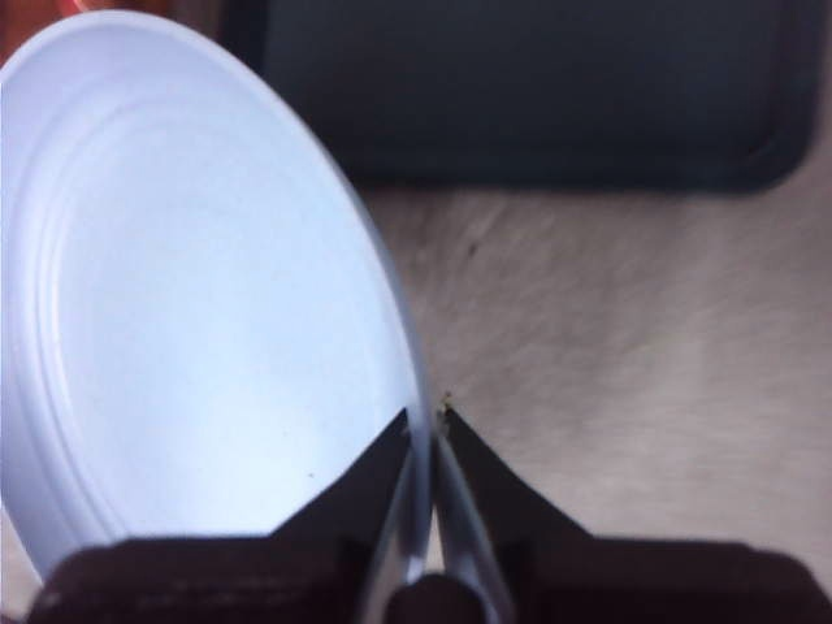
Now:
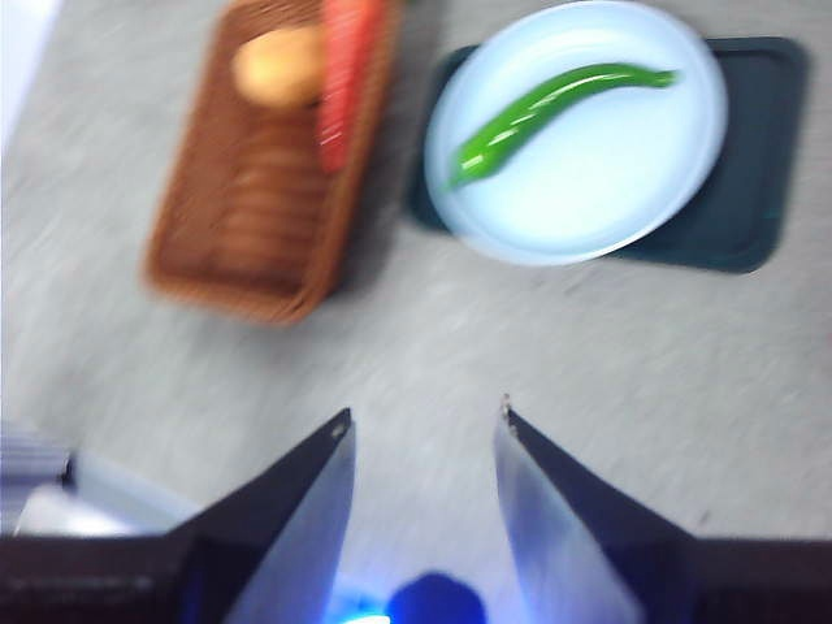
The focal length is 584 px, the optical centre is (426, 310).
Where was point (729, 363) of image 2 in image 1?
[745, 352]
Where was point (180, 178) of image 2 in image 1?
out of view
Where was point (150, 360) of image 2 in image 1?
out of view
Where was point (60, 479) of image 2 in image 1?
out of view
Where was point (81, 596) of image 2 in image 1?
on the gripper
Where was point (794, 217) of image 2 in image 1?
out of view
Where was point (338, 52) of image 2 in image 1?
out of view
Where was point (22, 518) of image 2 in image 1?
out of view
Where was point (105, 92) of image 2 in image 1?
out of view
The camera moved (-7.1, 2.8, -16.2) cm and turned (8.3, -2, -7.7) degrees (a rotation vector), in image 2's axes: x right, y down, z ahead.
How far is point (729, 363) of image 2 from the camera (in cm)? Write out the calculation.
Match in image 1: (745, 352)
Lens distortion: small
Corrected for the turn = (745, 352) rotated by (-8.3, 2, 7.7) degrees = (766, 486)
Parallax in y = 486 - 363 = 123 px
Pixels from centre = 486 - 310 = 176 px
Depth = (focal length · move down - pixels from centre · move ahead) / parallax = (584 · 2.8 - 176 · (-16.2)) / 123 = (1635.2 - (-2851.2)) / 123 = 4486.4 / 123 = 36.5 cm
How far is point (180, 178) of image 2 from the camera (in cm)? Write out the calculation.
Match in image 1: out of view, so can't triangulate
Depth ≈ 52.5 cm
